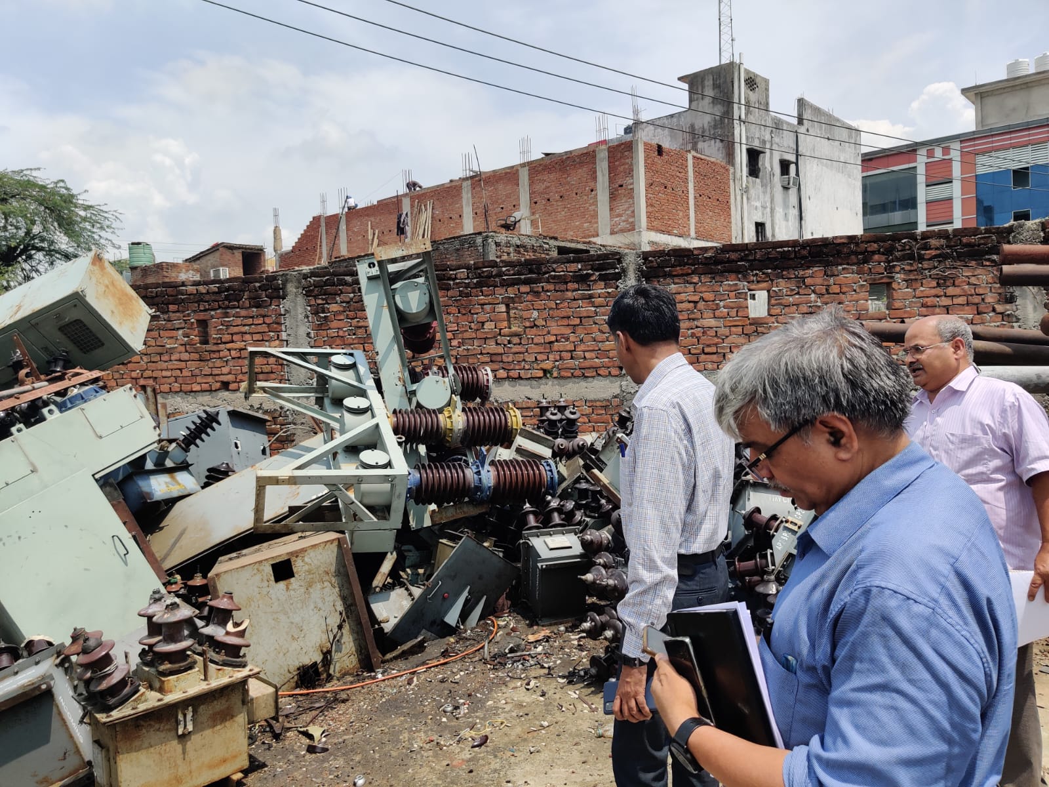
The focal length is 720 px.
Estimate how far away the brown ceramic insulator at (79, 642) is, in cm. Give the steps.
Edge pixels: (63, 654), (101, 630)
Physical size: about 18.0 cm
Size in the image = sqrt((101 - 63)^2 + (654 - 630)^2) = 45 px
Distance = focal length * physical size / size in the image = 720 * 18.0 / 45 = 288.0 cm
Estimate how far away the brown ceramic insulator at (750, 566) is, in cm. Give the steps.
Edge pixels: (729, 573), (771, 560)
Physical size: about 24.4 cm
Size in the image = sqrt((771 - 729)^2 + (573 - 560)^2) = 44 px
Distance = focal length * physical size / size in the image = 720 * 24.4 / 44 = 399.3 cm
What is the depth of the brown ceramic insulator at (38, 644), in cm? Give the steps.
Edge pixels: (23, 653), (52, 640)
Physical size: about 14.0 cm
Size in the image = sqrt((52 - 23)^2 + (653 - 640)^2) = 32 px
Distance = focal length * physical size / size in the image = 720 * 14.0 / 32 = 315.0 cm
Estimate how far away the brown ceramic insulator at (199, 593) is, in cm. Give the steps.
Edge pixels: (186, 581), (205, 604)
Physical size: about 18.6 cm
Size in the image = sqrt((205 - 186)^2 + (604 - 581)^2) = 30 px
Distance = focal length * physical size / size in the image = 720 * 18.6 / 30 = 446.4 cm
